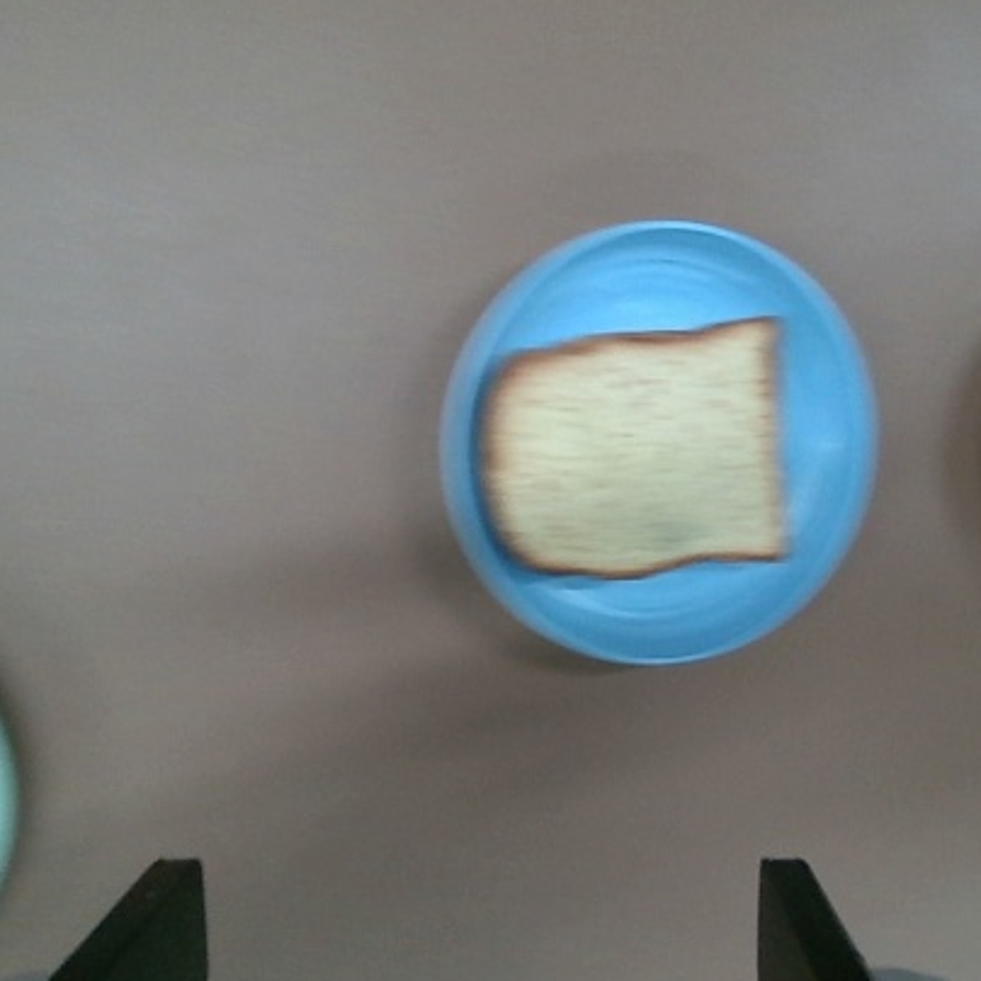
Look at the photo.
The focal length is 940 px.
comparing the bread slice and the blue plate seen at 647,275, the one that's actually smaller is the bread slice.
Toward the bread slice, the blue plate seen at 647,275 must move in the image in this vertical direction: down.
